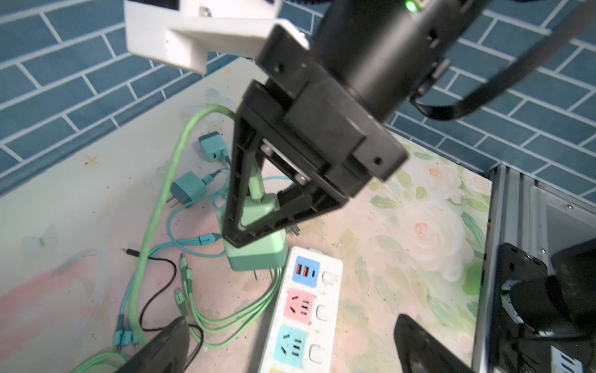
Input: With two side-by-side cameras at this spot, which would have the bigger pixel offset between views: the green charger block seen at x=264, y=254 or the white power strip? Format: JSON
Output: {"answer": "the green charger block"}
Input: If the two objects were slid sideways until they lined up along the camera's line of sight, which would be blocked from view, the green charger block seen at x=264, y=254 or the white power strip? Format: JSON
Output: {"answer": "the white power strip"}
